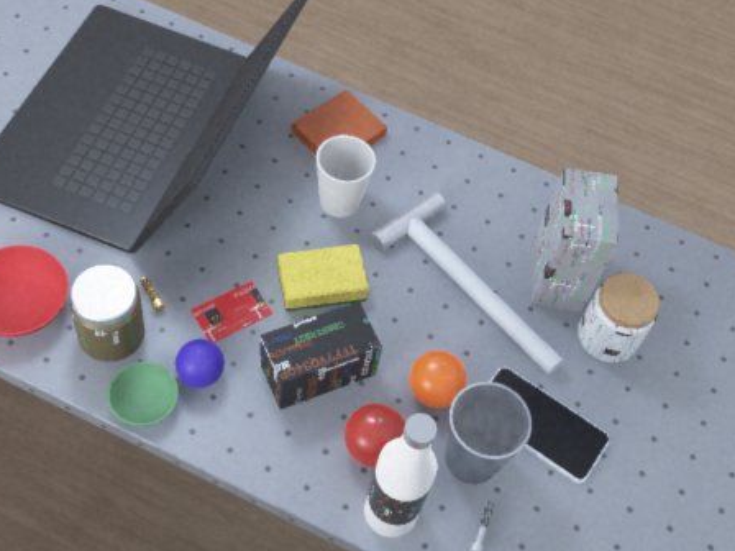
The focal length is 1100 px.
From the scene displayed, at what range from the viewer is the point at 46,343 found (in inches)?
51.27

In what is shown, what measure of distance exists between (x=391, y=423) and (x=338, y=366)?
9.0cm

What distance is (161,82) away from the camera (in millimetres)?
1509

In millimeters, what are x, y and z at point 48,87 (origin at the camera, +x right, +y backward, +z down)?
(-432, -1485, -254)

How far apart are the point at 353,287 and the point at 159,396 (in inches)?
10.42

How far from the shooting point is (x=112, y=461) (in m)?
1.939

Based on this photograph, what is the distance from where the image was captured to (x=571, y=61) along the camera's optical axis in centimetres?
255.3

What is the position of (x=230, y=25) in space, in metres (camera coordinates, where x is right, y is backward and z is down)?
(-0.312, -2.501, -0.570)

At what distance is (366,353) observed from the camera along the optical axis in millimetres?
1259

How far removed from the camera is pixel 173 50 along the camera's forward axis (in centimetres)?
154.3

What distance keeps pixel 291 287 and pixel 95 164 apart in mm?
317

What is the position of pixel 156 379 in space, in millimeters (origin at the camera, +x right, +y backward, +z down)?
(-245, -1285, 121)

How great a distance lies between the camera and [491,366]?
4.426 ft

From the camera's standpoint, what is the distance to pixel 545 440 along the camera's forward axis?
1.297 m

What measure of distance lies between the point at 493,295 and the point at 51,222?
22.06 inches

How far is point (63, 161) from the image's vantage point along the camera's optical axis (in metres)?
1.425

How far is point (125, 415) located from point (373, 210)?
1.381 feet
